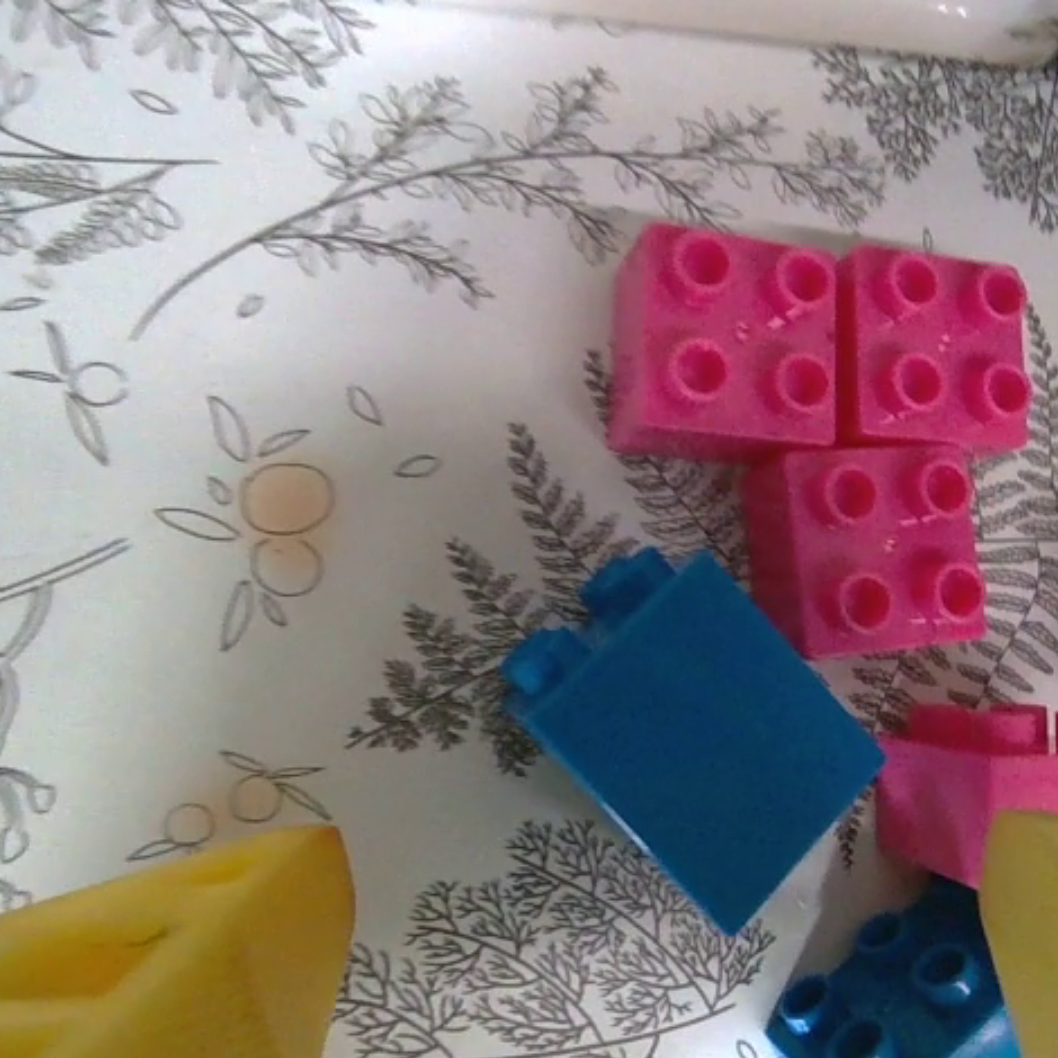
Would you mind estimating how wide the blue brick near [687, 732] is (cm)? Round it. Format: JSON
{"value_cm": 3}
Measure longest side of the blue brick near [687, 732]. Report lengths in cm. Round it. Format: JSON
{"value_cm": 5}
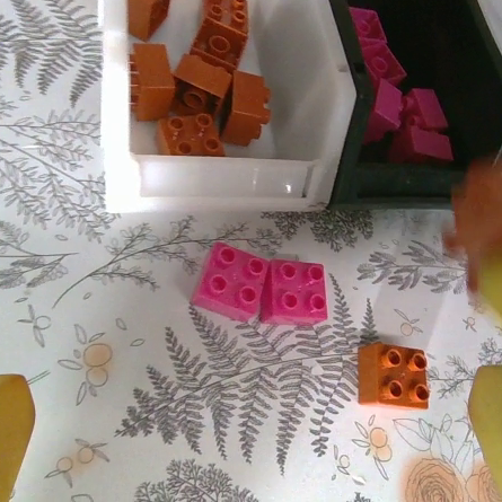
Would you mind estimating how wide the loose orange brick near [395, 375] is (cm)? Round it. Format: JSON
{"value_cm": 4}
